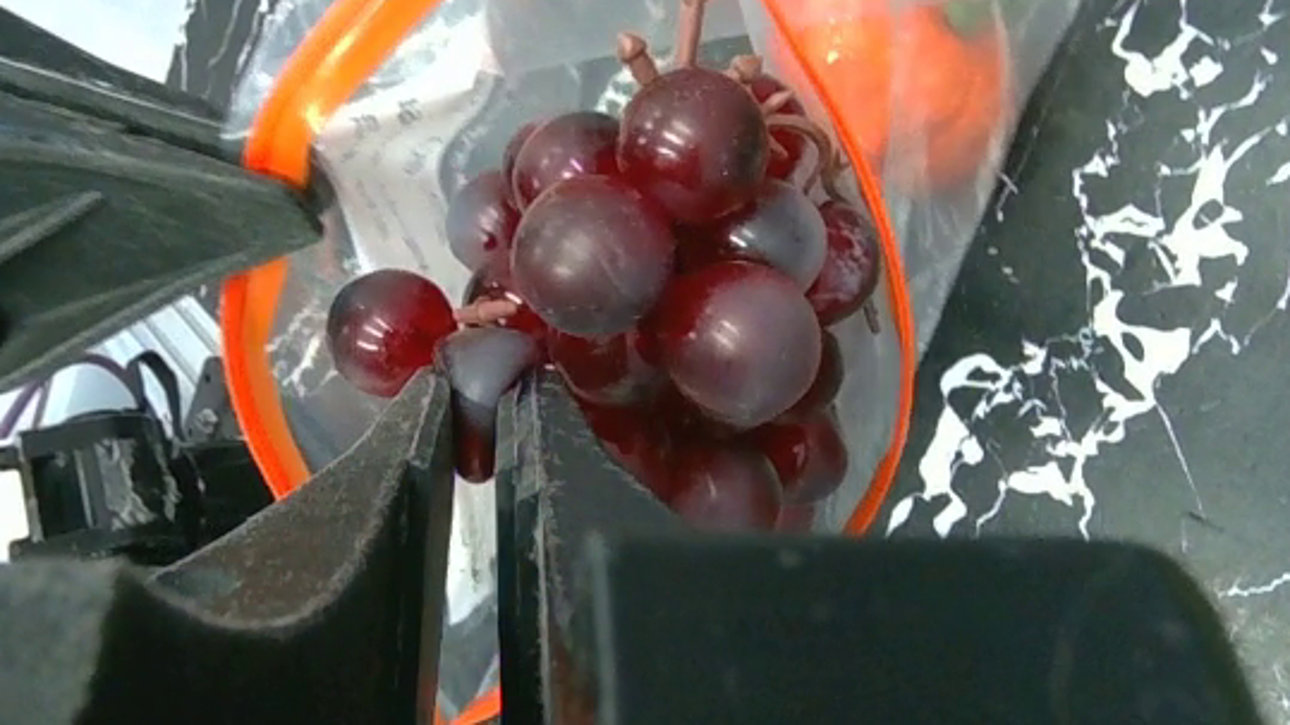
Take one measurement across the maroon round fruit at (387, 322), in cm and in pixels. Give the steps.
Physical size ≈ 2.0 cm
Endpoints: (338, 372), (428, 282)
Size in pixels = √((428 − 338)² + (372 − 282)²) = 127 px
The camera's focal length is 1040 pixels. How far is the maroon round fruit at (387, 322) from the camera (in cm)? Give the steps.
Distance from the camera = focal length × physical size ÷ size in pixels = 1040 × 2.0 ÷ 127 = 16.4 cm
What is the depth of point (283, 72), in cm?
16.7
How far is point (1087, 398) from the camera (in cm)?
31.4
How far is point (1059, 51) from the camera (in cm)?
32.5
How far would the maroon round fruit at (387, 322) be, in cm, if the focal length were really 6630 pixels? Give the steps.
Distance from the camera = focal length × physical size ÷ size in pixels = 6630 × 2.0 ÷ 127 = 104.4 cm
